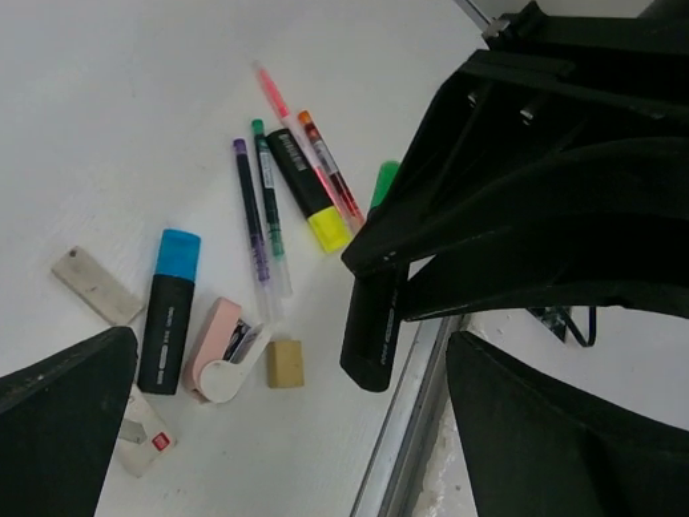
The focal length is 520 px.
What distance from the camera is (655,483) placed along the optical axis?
6.2 centimetres

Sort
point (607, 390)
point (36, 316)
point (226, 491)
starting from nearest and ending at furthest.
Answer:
point (36, 316)
point (226, 491)
point (607, 390)

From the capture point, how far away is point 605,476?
0.071m

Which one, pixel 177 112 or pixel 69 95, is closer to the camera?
pixel 69 95

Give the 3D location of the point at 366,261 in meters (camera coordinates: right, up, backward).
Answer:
(0.008, -0.001, -0.187)

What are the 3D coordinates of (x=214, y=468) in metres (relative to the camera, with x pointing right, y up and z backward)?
(-0.081, -0.131, -0.314)

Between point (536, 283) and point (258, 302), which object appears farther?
point (258, 302)

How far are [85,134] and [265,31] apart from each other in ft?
0.619

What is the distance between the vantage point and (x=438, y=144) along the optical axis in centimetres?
19.1

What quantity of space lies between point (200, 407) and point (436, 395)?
0.210 metres

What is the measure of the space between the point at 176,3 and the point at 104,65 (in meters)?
0.088

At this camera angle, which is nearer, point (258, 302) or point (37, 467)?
point (37, 467)

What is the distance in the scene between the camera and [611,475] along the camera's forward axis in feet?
0.229

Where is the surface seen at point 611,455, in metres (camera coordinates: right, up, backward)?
(0.035, -0.026, -0.070)

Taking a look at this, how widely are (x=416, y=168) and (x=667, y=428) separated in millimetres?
127

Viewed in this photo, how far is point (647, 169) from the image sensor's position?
112mm

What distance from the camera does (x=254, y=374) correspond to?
348mm

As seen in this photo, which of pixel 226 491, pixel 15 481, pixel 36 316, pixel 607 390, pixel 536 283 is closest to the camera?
pixel 15 481

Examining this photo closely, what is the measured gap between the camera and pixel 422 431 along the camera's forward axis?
42.1 cm

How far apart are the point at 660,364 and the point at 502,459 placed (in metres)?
0.654

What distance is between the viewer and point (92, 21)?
353 mm

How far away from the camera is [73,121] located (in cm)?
32.5

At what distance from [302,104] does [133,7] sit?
5.77 inches
